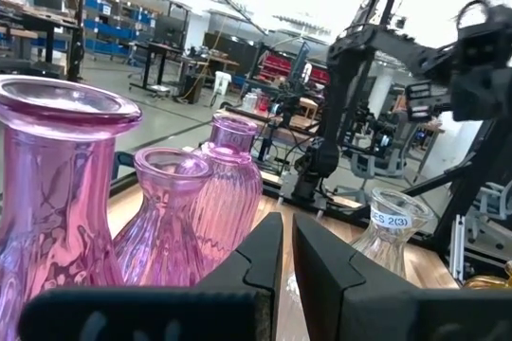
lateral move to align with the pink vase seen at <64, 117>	Left: 52 mm.
